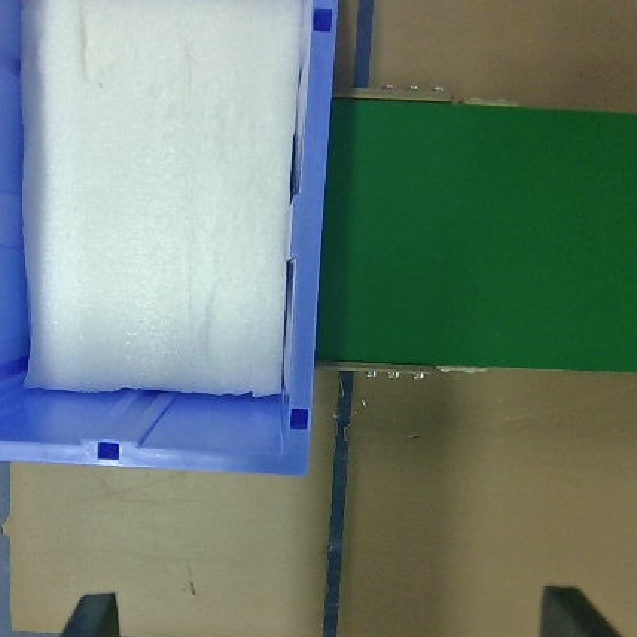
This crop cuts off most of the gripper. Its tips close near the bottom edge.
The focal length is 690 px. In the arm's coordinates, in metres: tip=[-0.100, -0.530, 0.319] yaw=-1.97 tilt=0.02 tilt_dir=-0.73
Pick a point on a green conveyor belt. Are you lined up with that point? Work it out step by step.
Green conveyor belt: at (499, 237)
Spot straight below the gripper: (295, 438)
Offset right in the image ≈ 0.120 m
Offset up in the image ≈ 0.103 m
Image right, in the arm's axes = (cos(yaw), sin(yaw)) = (cos(-1.97), sin(-1.97)) = (-0.389, -0.921)
Image up, in the arm's axes = (-sin(yaw), cos(yaw)) = (0.921, -0.389)
Move = offset right × image right + offset up × image up = 0.120 × (-0.389, -0.921) + 0.103 × (0.921, -0.389) = (0.048, -0.151) m
Goal = tip + move = (-0.100, -0.530) + (0.048, -0.151) = (-0.052, -0.681) m
Length of the move = √(0.048² + (-0.151)²) = 0.158 m
Lined up (within 0.02 m)? 0.158 ≥ 0.02, so no
